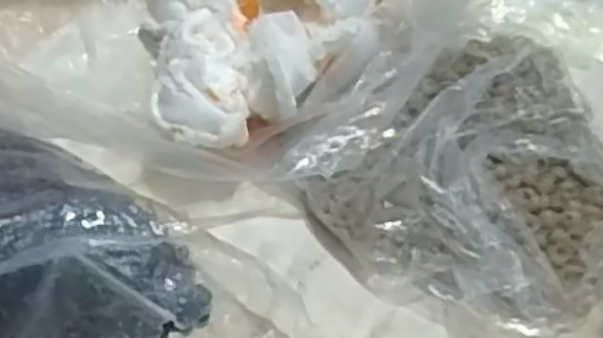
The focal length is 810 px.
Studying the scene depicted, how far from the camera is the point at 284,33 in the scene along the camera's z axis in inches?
16.82

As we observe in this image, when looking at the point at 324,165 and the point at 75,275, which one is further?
the point at 324,165

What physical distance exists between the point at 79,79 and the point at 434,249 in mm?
222

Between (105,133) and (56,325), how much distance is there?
4.57 inches

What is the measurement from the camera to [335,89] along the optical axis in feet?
1.418

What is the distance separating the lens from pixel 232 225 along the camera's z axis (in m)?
0.410

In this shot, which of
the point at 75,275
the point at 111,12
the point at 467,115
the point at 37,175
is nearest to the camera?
the point at 75,275

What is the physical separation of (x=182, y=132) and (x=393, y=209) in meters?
0.108

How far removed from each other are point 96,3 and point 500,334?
0.985 ft

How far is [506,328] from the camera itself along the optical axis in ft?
1.232

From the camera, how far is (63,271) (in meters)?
0.309

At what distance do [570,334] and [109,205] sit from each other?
0.697 feet

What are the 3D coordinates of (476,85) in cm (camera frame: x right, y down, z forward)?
(8.7, -4.2, 41.4)

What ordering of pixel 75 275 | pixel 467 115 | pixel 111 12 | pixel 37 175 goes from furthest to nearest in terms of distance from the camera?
pixel 111 12 → pixel 467 115 → pixel 37 175 → pixel 75 275

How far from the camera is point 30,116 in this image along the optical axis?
1.241 ft

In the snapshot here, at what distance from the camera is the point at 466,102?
16.22 inches

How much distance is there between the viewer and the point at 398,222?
392 mm

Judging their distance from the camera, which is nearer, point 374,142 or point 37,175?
point 37,175

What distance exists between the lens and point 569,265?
39.2 cm

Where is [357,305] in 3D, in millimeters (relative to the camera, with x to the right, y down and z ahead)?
(25, 63, 384)

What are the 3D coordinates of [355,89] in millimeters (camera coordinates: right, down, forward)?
(29, -42, 434)

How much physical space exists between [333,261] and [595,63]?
0.656 feet

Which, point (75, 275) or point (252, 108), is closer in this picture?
point (75, 275)
